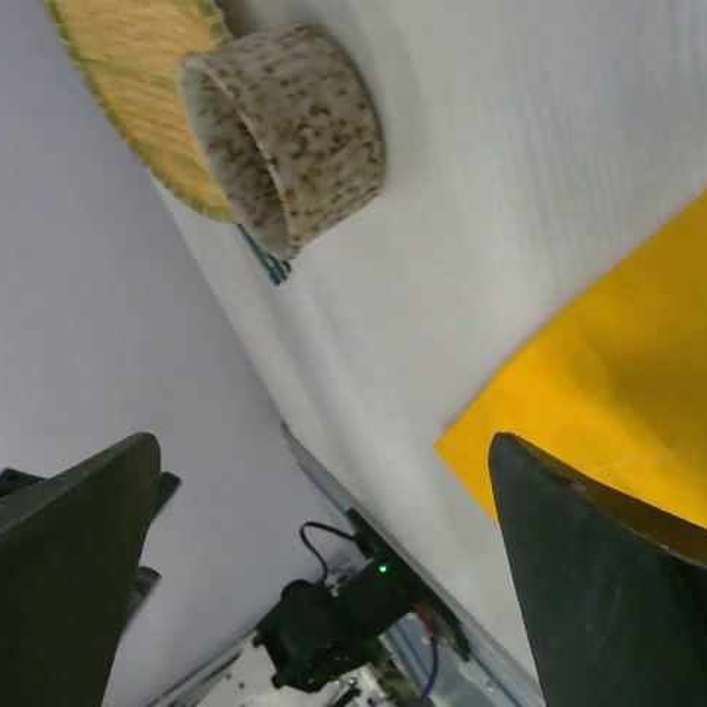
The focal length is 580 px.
Between the cloth at pixel (663, 427) and the plate at pixel (133, 58), which sits farther from the robot's fingertips?
Answer: plate
Which horizontal direction in the frame leads the plate at pixel (133, 58) to the cup?
Answer: right
When the cup is moved over to the plate at pixel (133, 58), does it end up farther from the camera or closer to it?
Answer: farther
As seen in the frame, should the cup be carried up or down to reach the cloth at pixel (663, 427)?
Answer: down
